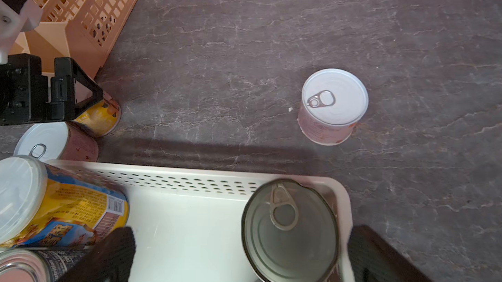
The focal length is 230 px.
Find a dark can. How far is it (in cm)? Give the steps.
Pixel: (290, 235)
Endpoints: (244, 251), (337, 220)
Span in the image = √((337 - 244)² + (251 - 220)²) = 98 px
Actual span ≈ 7.4 cm
Distance = focal length · actual span / span in the image = 230 · 7.4 / 98 = 17.4 cm
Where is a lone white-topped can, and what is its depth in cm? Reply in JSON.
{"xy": [332, 102], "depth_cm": 27.9}
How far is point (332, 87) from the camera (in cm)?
28.7
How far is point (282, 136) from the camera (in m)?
0.332
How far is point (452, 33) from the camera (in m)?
0.369
